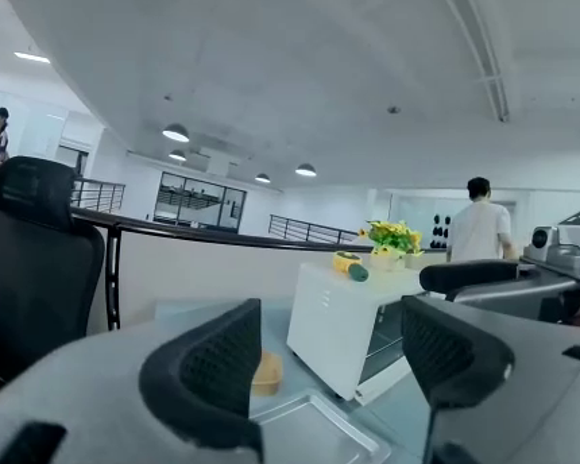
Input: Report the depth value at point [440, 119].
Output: about 2.84 m
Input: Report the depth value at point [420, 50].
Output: about 1.64 m
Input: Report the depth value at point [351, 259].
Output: about 0.51 m
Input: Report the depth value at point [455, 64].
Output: about 1.58 m
